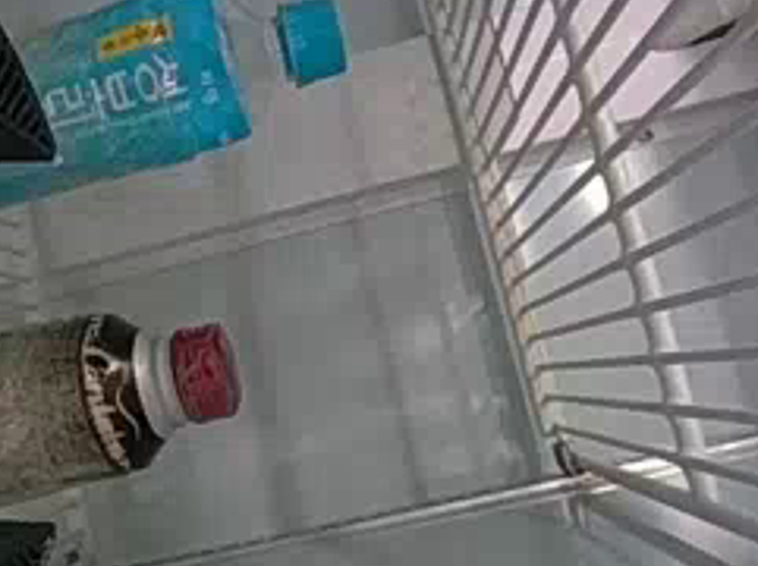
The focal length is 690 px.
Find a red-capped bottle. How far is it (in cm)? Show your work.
Position in the image: (42, 410)
Edge pixels: (40, 325), (80, 483)
Apparent span = √((80 - 40)² + (483 - 325)²) = 163 px
True span ≈ 6.2 cm
Depth = focal length · true span / apparent span = 690 · 6.2 / 163 = 26.2 cm
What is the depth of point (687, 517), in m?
0.257
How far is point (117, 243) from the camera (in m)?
0.425
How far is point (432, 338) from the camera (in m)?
0.409
